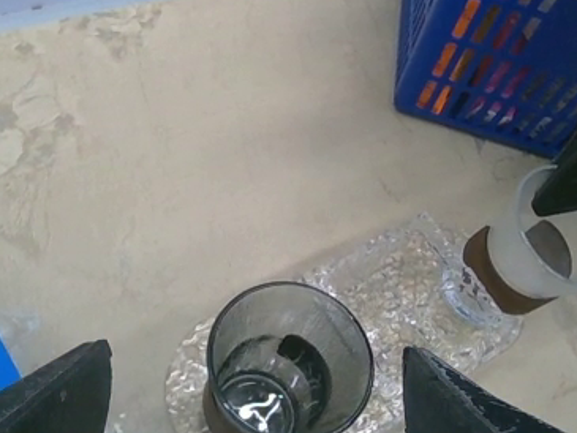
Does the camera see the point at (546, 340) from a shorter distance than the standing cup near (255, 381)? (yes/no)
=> No.
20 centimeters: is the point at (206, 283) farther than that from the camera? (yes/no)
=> Yes.
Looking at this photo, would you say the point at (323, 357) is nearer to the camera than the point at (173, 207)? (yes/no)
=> Yes.
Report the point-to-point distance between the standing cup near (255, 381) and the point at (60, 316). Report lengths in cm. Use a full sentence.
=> From the standing cup near (255, 381) to the point at (60, 316) it is 13.4 centimeters.
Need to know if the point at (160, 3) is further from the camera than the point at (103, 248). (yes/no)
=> Yes.
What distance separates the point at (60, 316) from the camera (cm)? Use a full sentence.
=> The depth of the point at (60, 316) is 39.1 centimeters.
